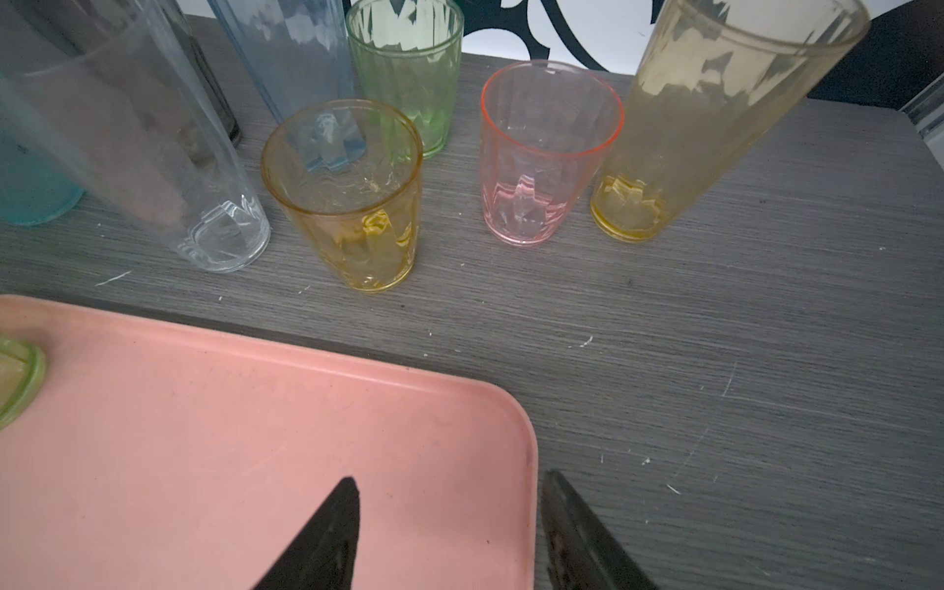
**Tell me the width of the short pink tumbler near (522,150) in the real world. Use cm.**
7.4

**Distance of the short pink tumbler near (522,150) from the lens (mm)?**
181

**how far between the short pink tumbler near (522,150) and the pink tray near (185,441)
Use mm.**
249

